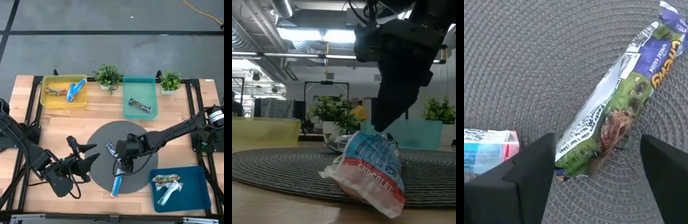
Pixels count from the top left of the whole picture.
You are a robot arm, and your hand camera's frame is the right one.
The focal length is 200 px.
In the left-right direction, how far is the green-and-purple granola bar @ x=627, y=93 from the fingers? Give it in centimetres. 1.7 centimetres right, approximately.
How much approach distance remains between the fingertips and the green-and-purple granola bar @ x=627, y=93? Give it in centimetres. The green-and-purple granola bar @ x=627, y=93 is 2.0 centimetres ahead.
